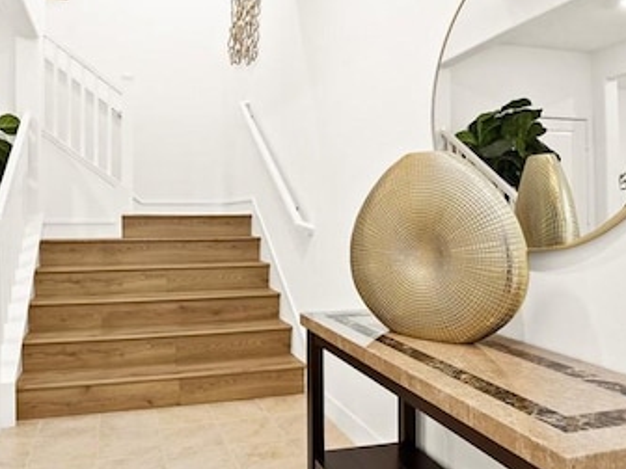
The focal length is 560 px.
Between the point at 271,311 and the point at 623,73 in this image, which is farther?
the point at 271,311

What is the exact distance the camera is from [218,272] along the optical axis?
3.75 metres

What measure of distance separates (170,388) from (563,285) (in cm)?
211

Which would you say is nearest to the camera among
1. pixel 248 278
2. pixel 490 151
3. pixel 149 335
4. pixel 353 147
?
pixel 490 151

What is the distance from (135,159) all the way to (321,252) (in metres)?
2.66

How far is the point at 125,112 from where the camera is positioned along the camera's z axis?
13.6ft

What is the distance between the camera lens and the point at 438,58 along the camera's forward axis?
6.38 feet

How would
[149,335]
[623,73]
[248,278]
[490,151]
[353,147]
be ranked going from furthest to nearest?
[248,278] → [149,335] → [353,147] → [490,151] → [623,73]

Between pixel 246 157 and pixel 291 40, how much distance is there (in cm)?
137

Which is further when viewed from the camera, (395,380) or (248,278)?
(248,278)

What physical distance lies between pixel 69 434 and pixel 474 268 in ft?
6.76

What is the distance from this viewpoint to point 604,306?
142cm

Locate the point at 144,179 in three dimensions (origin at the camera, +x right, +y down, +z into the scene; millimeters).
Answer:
(-1535, -500, 4945)

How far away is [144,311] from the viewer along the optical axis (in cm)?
331

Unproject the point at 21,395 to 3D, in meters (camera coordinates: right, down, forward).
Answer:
(-1.45, 0.80, 2.71)

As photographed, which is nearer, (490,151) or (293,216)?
(490,151)

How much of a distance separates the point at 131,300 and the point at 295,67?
67.1 inches

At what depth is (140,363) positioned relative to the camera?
3.10m

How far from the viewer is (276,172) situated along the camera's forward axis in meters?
3.69

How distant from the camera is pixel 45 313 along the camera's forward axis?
3112mm

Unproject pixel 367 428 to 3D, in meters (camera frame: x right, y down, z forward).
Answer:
(0.22, 0.84, 2.54)

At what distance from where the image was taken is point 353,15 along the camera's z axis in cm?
257

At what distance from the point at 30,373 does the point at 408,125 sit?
7.65 feet
